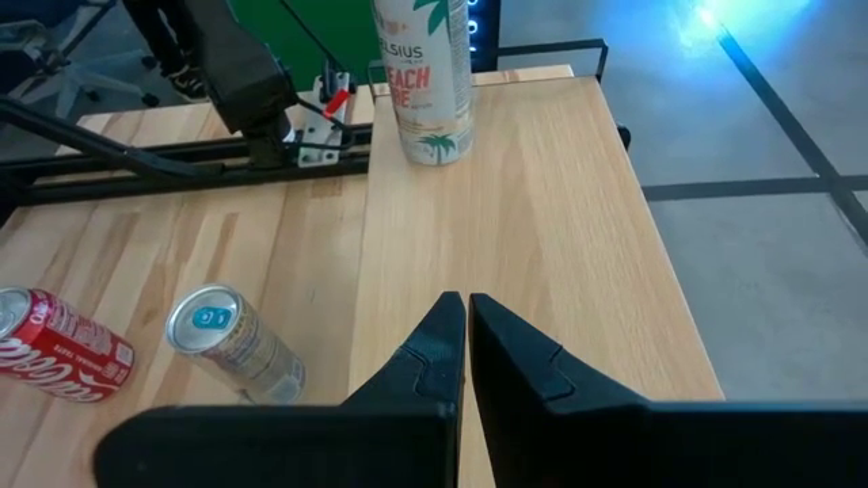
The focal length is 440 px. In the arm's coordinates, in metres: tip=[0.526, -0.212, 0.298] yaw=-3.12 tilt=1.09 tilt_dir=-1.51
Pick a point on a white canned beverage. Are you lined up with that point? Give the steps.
White canned beverage: at (421, 25)
Where the gripper would land if lowered straight down: (479, 470)
Gap right in the image ~ -0.018 m
Gap up in the image ~ 0.201 m
Image right, in the arm's axes = (cos(yaw), sin(yaw)) = (cos(-3.12), sin(-3.12)) = (-1.000, -0.022)
Image up, in the arm's axes = (-sin(yaw), cos(yaw)) = (0.022, -1.000)
Move = gap right * image right + gap up * image up = -0.018 * (-1.000, -0.022) + 0.201 * (0.022, -1.000) = (0.022, -0.201) m
New position = tip + move = (0.526, -0.212) + (0.022, -0.201) = (0.548, -0.413) m
Distance to move = sqrt(0.022**2 + (-0.201)**2) = 0.202 m
Lined up (within 0.02 m)? 0.202 >= 0.02, so no
